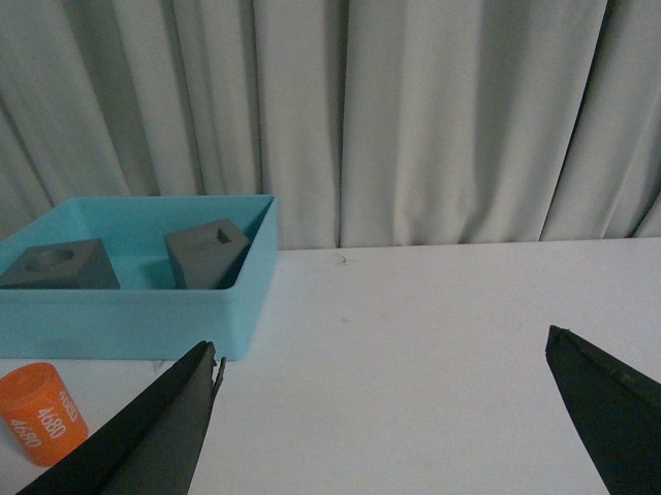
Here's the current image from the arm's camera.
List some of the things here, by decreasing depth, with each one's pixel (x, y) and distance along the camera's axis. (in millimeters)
gray curtain: [376, 122]; 536 mm
dark gray block: [208, 256]; 491 mm
dark gray block: [85, 264]; 482 mm
orange cylinder: [36, 405]; 324 mm

